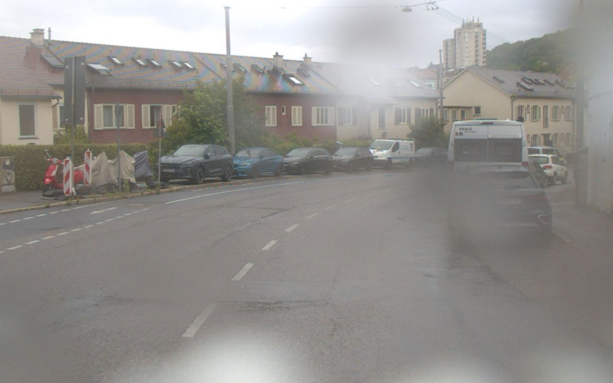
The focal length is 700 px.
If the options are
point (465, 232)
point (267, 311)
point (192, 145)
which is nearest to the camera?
point (267, 311)

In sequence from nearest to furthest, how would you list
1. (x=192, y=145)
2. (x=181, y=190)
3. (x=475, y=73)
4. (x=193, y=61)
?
1. (x=181, y=190)
2. (x=192, y=145)
3. (x=193, y=61)
4. (x=475, y=73)

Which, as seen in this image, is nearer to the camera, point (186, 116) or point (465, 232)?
point (465, 232)

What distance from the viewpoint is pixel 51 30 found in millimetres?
43248

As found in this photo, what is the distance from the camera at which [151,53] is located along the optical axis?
49.2 meters

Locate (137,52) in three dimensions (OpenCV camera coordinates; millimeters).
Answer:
(-11699, -9173, 48166)

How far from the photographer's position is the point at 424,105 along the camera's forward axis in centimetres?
6639

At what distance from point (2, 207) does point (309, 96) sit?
37.6m

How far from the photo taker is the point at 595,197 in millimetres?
21445

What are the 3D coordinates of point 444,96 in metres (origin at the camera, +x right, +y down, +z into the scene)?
(14.75, -9.61, 74.31)

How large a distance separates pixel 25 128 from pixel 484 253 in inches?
1208

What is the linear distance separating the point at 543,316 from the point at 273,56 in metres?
50.9

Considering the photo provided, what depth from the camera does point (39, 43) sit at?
42.4 m

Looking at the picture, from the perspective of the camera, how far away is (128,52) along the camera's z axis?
4757 cm

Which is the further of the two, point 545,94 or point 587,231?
point 545,94

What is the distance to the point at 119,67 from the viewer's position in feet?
146

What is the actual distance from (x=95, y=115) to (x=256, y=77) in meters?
15.3

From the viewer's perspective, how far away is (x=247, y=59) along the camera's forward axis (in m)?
56.4

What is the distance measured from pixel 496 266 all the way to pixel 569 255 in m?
1.65

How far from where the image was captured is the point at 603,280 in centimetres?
923

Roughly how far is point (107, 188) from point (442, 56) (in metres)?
41.9

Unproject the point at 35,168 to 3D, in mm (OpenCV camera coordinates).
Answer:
(-9342, -745, 24046)

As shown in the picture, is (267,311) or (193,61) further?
(193,61)
